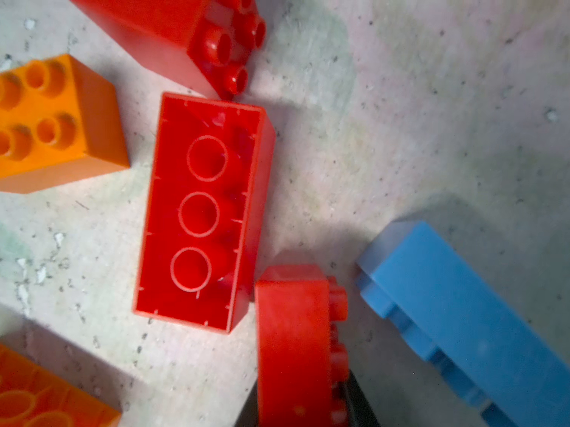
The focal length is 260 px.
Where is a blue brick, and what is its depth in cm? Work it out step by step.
Pixel: (418, 284)
Endpoints: (441, 373), (509, 307)
Apparent size = √((509 − 441)² + (373 − 307)²) = 95 px
True size ≈ 2.5 cm
Distance from the camera = focal length × true size / apparent size = 260 × 2.5 / 95 = 6.8 cm
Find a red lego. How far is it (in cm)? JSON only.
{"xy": [204, 235], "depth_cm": 7.8}
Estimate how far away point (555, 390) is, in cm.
6.3
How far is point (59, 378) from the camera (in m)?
0.107
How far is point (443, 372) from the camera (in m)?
0.073
